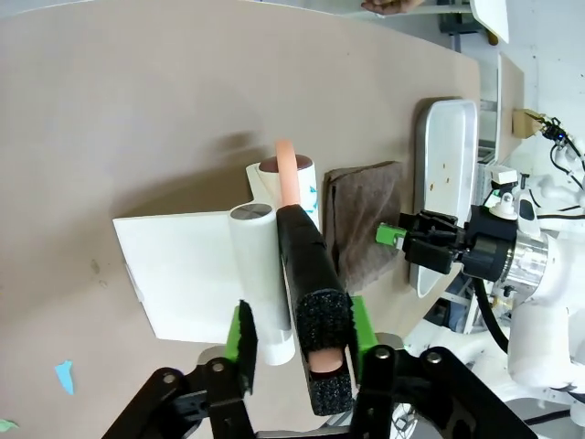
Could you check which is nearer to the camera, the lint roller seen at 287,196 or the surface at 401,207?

lint roller seen at 287,196

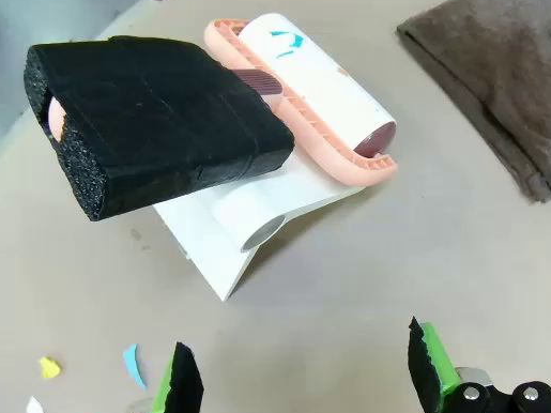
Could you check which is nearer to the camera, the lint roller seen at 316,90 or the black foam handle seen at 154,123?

black foam handle

